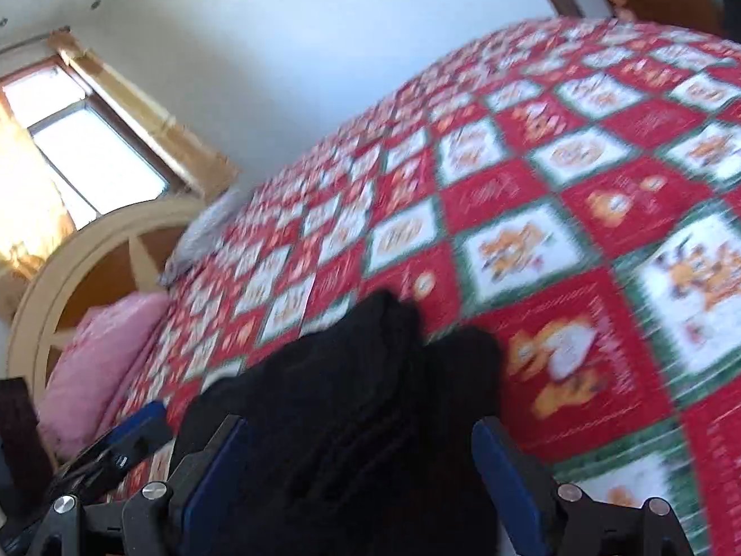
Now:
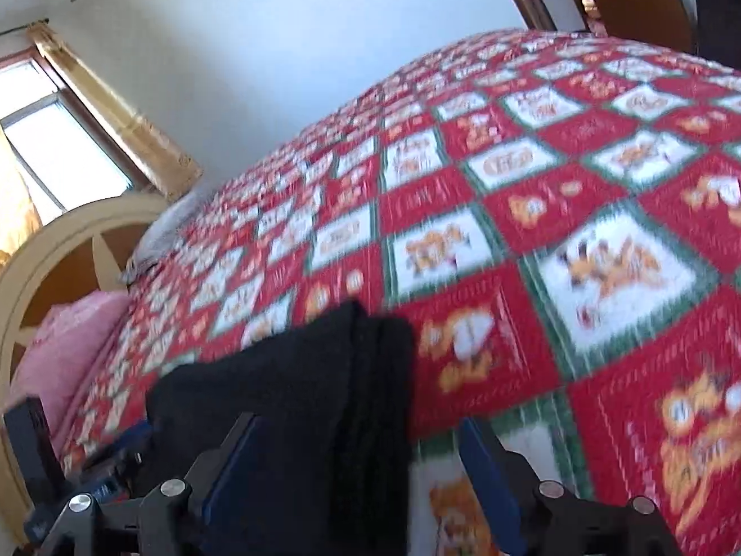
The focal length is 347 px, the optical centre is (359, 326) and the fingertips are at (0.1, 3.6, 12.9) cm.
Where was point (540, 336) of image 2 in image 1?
[645, 353]
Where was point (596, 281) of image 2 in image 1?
[699, 291]
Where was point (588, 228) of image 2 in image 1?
[683, 230]
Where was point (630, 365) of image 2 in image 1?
out of view
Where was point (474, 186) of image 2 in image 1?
[545, 180]
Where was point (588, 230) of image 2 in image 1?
[683, 232]
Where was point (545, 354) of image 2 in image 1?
[652, 375]
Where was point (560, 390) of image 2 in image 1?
[671, 416]
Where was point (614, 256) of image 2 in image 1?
[711, 263]
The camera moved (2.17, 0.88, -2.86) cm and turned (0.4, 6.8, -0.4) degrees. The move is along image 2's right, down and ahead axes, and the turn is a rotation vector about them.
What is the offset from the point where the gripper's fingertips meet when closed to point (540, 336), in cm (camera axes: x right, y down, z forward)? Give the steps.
In image 1: (645, 353)
Lens distortion: too large to triangulate
Depth ≈ 15.4 cm
Right of the camera ≈ 8.9 cm
Down from the camera ≈ 0.5 cm
Offset = (right, down, depth) - fingertips = (8.9, 0.5, 15.4) - (0.1, 3.6, 12.9) = (8.8, -3.1, 2.5) cm
Between the fingers? no
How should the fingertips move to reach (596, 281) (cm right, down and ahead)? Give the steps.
In image 1: (699, 291)
Lens distortion: too large to triangulate
Depth ≈ 14.8 cm
Right of the camera ≈ 12.2 cm
Down from the camera ≈ -2.3 cm
Offset = (right, down, depth) - fingertips = (12.2, -2.3, 14.8) - (0.1, 3.6, 12.9) = (12.1, -5.9, 1.9) cm
Between the fingers? no
